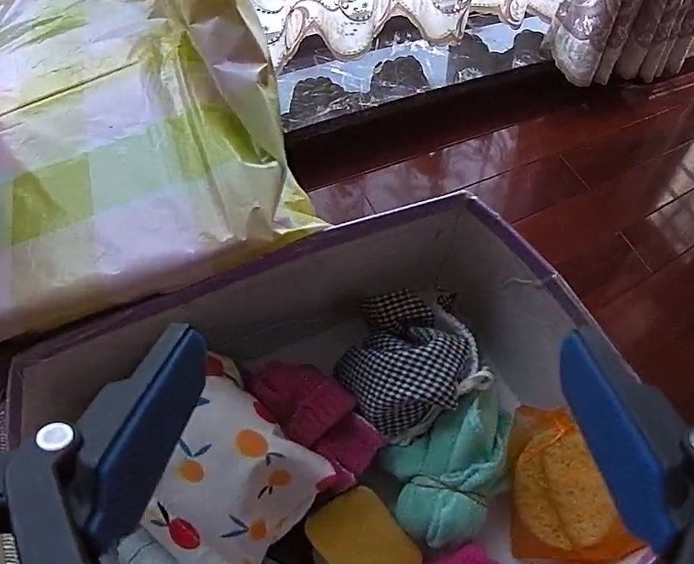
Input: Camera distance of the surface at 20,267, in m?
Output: I'd estimate 0.254 metres.
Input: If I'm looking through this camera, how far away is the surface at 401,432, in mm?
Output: The depth is 314 millimetres.
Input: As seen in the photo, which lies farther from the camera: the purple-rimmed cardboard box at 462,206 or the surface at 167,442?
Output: The purple-rimmed cardboard box at 462,206 is further.
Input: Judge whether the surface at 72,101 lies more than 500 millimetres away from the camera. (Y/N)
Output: N.
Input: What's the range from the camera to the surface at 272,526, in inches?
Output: That's 10.6 inches.
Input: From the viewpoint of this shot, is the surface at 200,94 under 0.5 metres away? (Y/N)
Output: Y.
